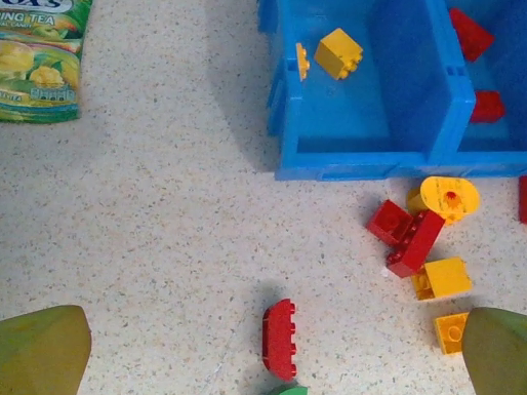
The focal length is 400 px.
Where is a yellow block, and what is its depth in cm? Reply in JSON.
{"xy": [337, 54], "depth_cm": 43.3}
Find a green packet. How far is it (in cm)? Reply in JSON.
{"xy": [12, 51], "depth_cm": 38.0}
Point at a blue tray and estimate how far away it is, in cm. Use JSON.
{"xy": [393, 120], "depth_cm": 43.7}
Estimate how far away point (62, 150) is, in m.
0.382
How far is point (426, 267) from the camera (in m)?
0.362
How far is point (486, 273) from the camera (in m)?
0.403
